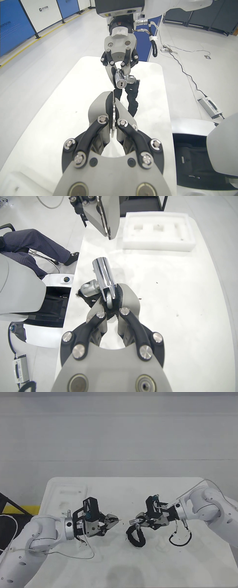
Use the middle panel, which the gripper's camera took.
Q1. Determine the length of the white foam tray located at column 158, row 231. In cm, please. Round it. Don't use digits.
A1. thirty centimetres

Q2. distance camera the lock located at column 103, row 272
In cm, please. Round it. Don't use digits.
A2. ten centimetres

Q3. Along the viewing direction, how far away is the white foam tray located at column 158, row 231 (cm)? Round it. Don't use digits.
A3. thirty-eight centimetres

